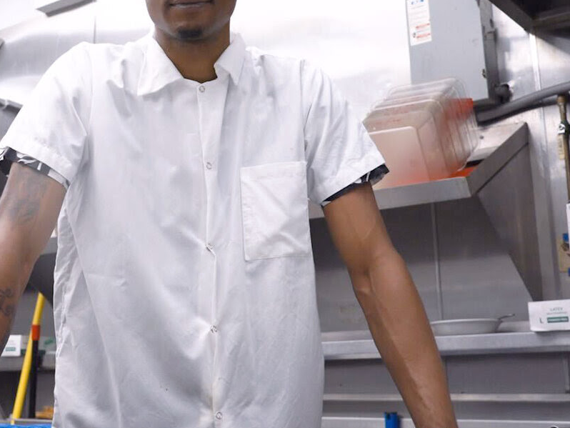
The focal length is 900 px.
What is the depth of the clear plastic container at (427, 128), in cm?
228.5
